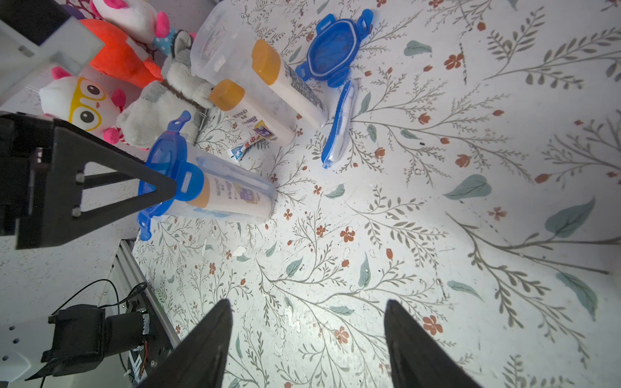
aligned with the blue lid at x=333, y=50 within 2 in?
No
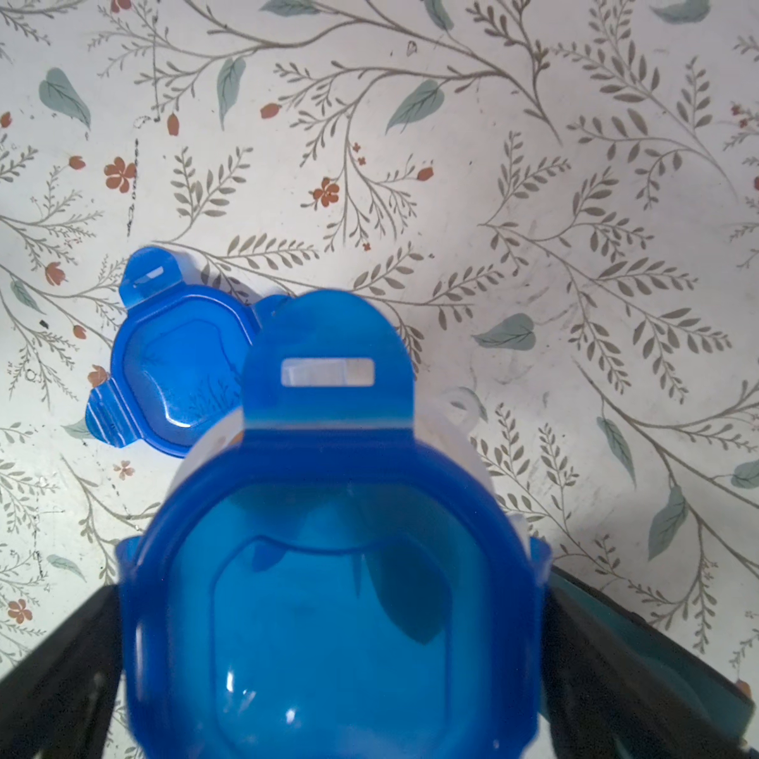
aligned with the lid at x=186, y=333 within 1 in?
No
